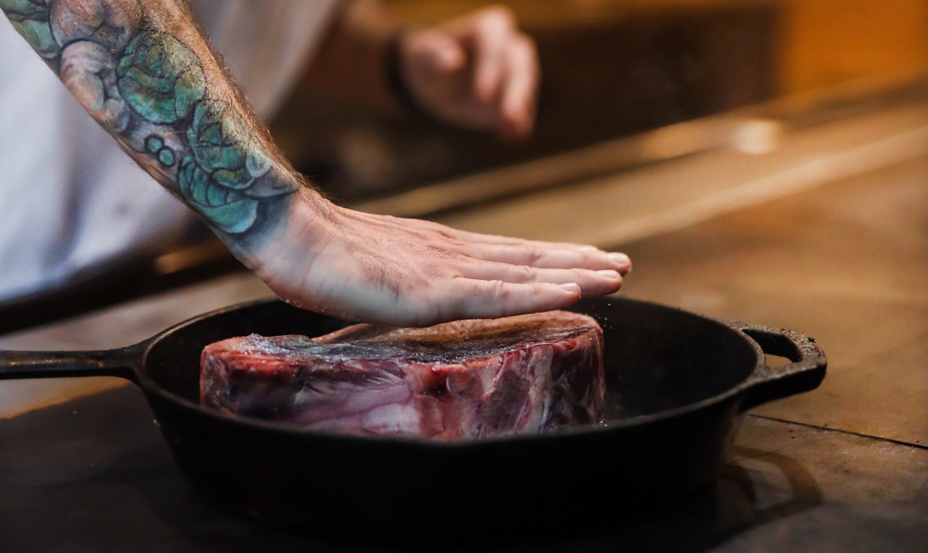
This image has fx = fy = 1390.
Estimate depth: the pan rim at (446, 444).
0.668 m

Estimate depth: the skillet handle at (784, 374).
0.748 m

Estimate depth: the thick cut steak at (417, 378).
0.773 m

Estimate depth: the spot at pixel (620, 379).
0.927 m

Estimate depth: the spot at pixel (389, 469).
0.680 m

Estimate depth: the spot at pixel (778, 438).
0.857 m

